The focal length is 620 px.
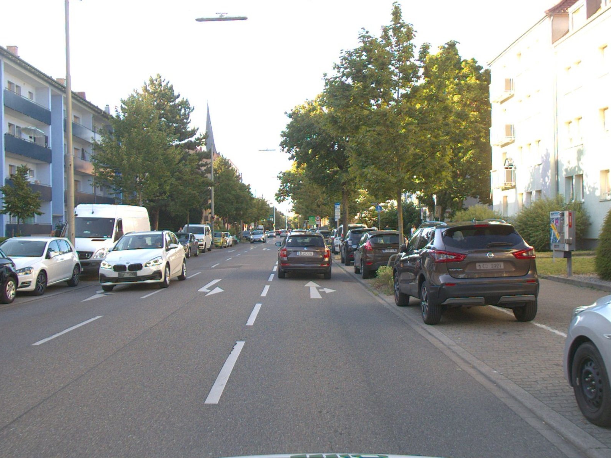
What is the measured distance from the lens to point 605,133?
2887cm

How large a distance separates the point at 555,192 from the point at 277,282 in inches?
829

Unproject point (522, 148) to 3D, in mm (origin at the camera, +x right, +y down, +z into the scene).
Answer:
(13469, -4765, 38276)

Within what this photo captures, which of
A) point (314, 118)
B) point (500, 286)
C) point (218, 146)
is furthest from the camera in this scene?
point (218, 146)

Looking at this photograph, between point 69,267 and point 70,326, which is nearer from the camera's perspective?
point 70,326

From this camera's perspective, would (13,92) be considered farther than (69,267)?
Yes

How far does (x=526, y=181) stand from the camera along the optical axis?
3703 cm

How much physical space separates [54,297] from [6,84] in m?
31.6

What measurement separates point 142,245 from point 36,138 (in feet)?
98.9

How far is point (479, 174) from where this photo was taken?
4801 cm

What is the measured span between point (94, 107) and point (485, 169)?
112 ft

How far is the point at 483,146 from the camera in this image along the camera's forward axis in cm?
4547

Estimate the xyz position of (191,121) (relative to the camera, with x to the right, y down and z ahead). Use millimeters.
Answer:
(-11244, -10103, 60763)

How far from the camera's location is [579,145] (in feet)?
101

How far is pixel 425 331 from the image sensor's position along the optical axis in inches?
368

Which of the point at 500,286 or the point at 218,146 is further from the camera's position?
the point at 218,146

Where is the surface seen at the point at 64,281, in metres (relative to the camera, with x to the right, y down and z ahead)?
(-7.02, 1.44, 17.97)

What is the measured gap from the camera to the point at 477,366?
22.8 feet

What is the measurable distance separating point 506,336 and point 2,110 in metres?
38.9

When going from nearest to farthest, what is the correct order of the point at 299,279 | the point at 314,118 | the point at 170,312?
the point at 170,312 → the point at 299,279 → the point at 314,118

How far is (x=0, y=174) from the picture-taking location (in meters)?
38.9

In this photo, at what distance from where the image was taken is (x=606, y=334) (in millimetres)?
4650

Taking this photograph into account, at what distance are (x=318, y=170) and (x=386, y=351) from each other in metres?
25.3
